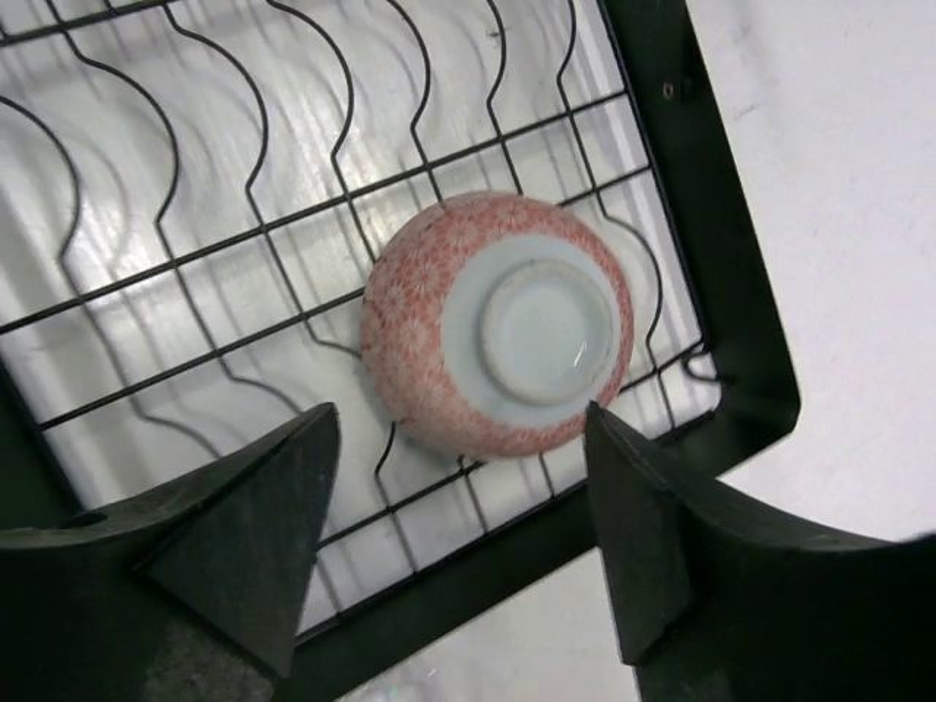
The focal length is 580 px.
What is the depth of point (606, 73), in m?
0.282
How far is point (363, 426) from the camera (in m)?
0.262
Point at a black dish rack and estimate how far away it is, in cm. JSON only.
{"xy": [369, 635], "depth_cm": 22.5}
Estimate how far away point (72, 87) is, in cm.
22.3
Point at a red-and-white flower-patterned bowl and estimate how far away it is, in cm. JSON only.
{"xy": [499, 321], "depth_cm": 19.3}
